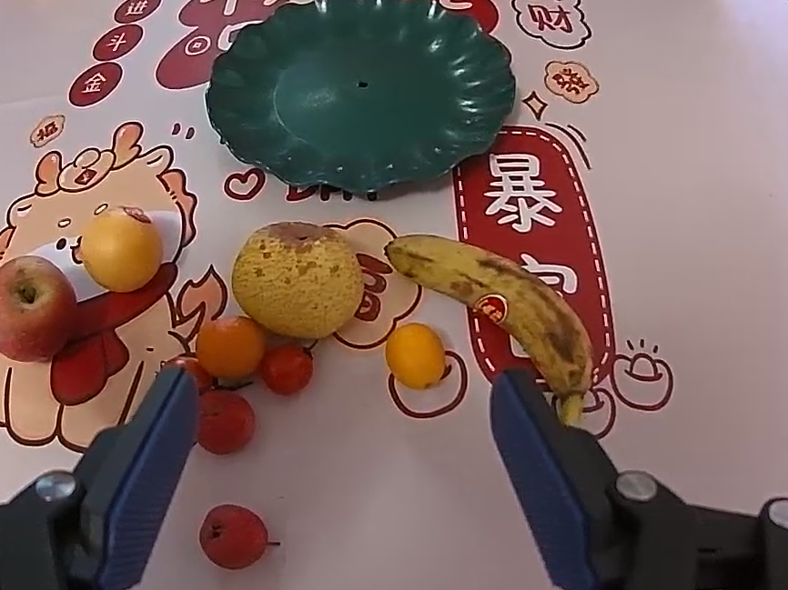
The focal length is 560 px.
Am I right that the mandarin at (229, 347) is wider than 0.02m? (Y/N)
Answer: Y
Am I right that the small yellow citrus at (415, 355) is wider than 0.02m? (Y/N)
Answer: Y
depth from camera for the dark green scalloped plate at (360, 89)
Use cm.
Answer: 43.4cm
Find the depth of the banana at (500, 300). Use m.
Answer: 0.296m
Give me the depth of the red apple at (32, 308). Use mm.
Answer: 287mm
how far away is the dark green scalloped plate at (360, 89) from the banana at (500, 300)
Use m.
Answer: 0.217m
